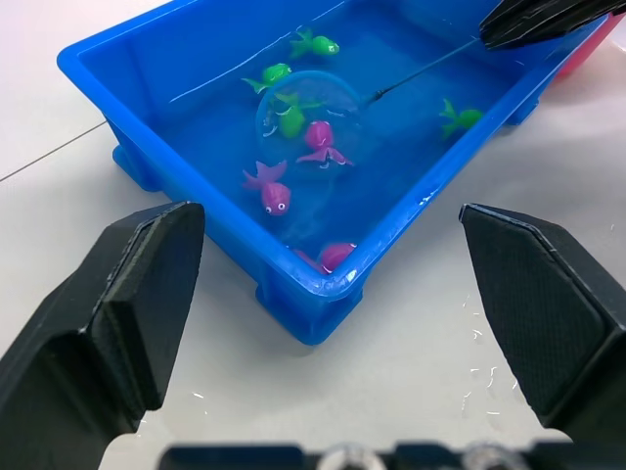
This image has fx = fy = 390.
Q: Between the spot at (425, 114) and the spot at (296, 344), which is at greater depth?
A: the spot at (425, 114)
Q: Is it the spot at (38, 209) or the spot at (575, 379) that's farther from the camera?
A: the spot at (38, 209)
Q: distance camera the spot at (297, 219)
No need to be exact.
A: 9 inches
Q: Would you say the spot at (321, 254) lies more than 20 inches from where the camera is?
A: no
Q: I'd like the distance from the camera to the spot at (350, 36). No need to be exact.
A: 12 inches
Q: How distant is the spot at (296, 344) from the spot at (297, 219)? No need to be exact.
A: 3 inches
